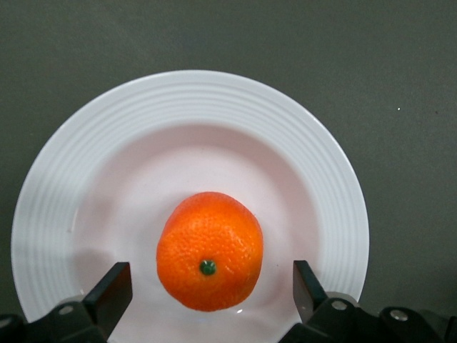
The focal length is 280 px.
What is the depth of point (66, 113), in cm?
19.2
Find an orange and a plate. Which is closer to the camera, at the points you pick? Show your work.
Orange: at (208, 250), depth ≈ 14.0 cm
Plate: at (86, 153), depth ≈ 16.6 cm
Depths: 14.0 < 16.6
Answer: orange
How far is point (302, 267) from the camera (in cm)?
13.8
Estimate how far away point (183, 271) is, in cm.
14.0
